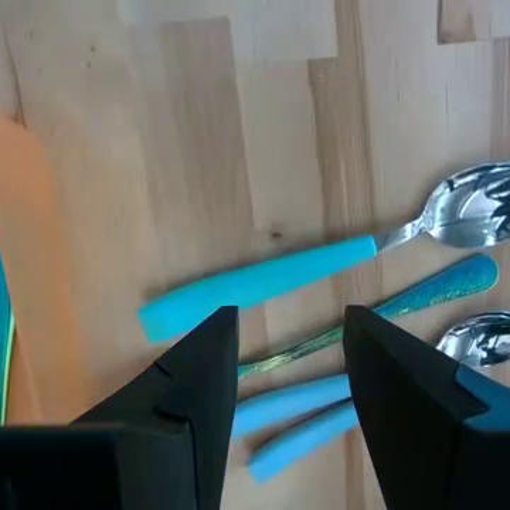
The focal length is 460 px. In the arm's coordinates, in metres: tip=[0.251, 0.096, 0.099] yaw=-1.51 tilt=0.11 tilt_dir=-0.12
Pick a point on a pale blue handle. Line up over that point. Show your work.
Pale blue handle: pixel (242, 288)
Where the gripper would land: (278, 236)
Error right in the image ≈ -0.016 m
Error up in the image ≈ -0.022 m
Image right, in the arm's axes = (cos(yaw), sin(yaw)) = (cos(-1.51), sin(-1.51)) = (0.061, -0.998)
Image up, in the arm's axes = (-sin(yaw), cos(yaw)) = (0.998, 0.061)
Move = error right × image right + error up × image up = -0.016 × (0.061, -0.998) + (-0.022) × (0.998, 0.061) = (-0.023, 0.015) m
Goal = tip + move = (0.251, 0.096) + (-0.023, 0.015) = (0.228, 0.111) m
Distance to move = √((-0.023)² + 0.015²) = 0.027 m
Lined up before moving (within 0.02 m)? 0.027 ≥ 0.02, so no
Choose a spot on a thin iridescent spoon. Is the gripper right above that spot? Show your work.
Thin iridescent spoon: pixel (3, 319)
Where the gripper would land: (278, 236)
Error right in the image ≈ -0.124 m
Error up in the image ≈ -0.036 m
Image right, in the arm's axes = (cos(yaw), sin(yaw)) = (cos(-1.51), sin(-1.51)) = (0.061, -0.998)
Image up, in the arm's axes = (-sin(yaw), cos(yaw)) = (0.998, 0.061)
Move = error right × image right + error up × image up = -0.124 × (0.061, -0.998) + (-0.036) × (0.998, 0.061) = (-0.043, 0.122) m
Goal = tip + move = (0.251, 0.096) + (-0.043, 0.122) = (0.208, 0.218) m
Distance to move = √((-0.043)² + 0.122²) = 0.129 m
Lined up (within 0.02 m)? 0.129 ≥ 0.02, so no
